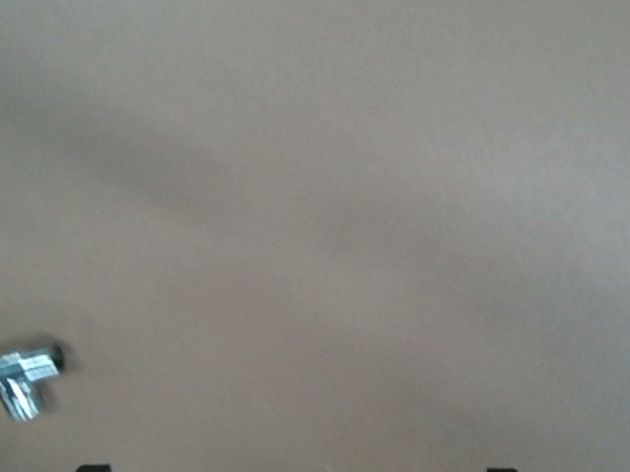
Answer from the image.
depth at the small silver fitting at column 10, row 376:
13.7in
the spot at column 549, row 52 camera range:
12.9in
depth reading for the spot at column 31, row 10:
12.5in
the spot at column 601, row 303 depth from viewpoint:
14.1in
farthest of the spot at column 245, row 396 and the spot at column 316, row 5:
The spot at column 245, row 396
